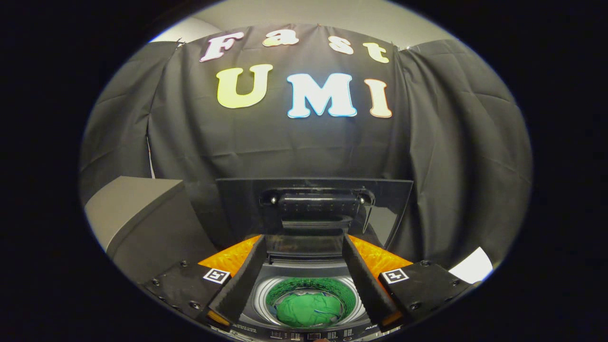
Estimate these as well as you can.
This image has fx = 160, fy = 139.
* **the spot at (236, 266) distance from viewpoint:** 82 mm
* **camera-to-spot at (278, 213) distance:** 255 mm
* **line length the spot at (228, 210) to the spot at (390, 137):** 924 mm
